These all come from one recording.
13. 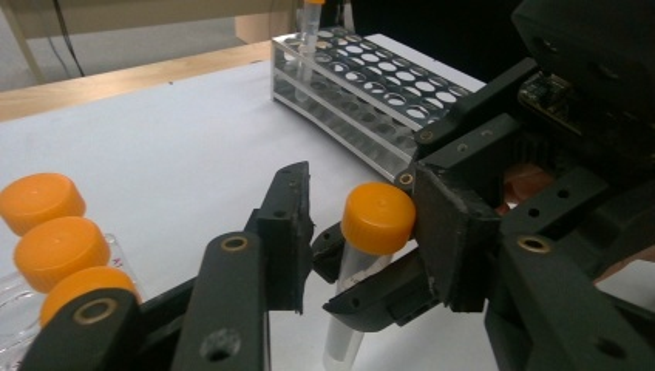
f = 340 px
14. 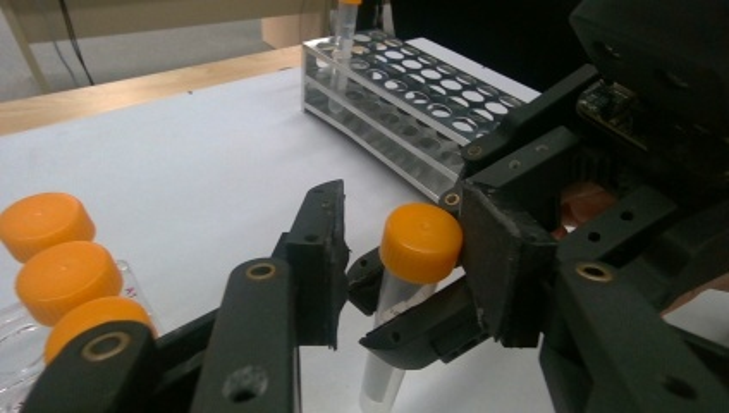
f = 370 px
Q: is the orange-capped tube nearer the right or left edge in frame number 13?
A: left
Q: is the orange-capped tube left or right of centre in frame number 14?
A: left
